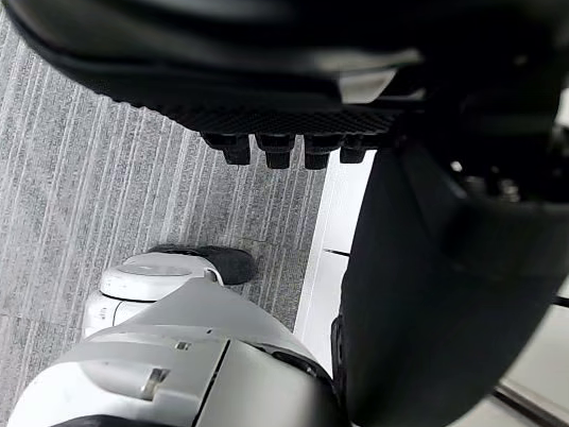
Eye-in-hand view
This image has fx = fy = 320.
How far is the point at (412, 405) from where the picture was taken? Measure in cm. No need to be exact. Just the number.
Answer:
6
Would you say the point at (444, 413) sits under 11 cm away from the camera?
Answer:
yes
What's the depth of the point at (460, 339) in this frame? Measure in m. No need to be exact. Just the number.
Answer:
0.05
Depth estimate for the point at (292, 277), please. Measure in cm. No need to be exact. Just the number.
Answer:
61
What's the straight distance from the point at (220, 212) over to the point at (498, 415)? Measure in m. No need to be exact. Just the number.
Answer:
0.52
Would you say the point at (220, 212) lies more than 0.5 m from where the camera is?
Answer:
yes
